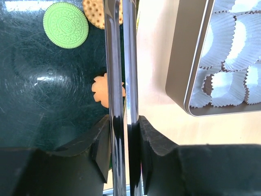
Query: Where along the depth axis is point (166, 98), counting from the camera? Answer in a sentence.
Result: That's 24.8 cm.
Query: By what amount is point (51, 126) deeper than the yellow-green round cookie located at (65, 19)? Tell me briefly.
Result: Something like 5.9 cm.
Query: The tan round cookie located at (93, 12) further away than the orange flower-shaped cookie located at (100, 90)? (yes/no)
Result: No.
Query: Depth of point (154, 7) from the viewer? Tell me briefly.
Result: Estimated at 18.7 cm.
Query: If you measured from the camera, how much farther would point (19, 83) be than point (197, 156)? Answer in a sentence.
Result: The gap is 15.2 cm.
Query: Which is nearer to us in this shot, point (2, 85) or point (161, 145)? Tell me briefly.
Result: Point (161, 145), it seems.
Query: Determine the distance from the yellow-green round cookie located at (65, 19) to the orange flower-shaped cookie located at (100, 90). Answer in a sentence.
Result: My estimate is 8.3 cm.
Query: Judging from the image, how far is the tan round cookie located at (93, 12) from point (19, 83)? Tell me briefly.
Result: Straight line: 11.7 cm.
